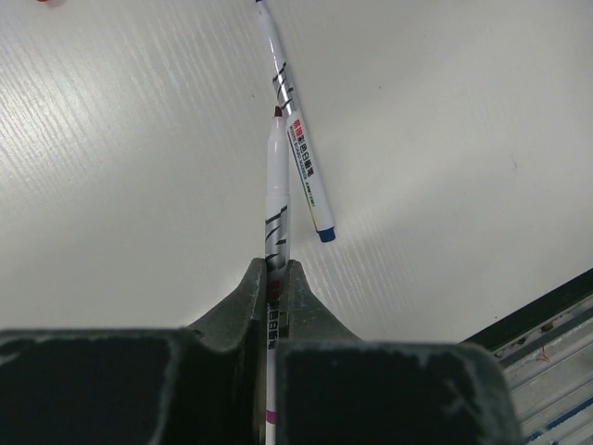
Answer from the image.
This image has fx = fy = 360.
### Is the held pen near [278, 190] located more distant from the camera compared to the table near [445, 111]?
No

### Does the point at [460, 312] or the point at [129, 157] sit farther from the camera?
The point at [460, 312]

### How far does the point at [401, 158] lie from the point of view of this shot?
About 8.4 inches

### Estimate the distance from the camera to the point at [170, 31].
About 7.0 inches

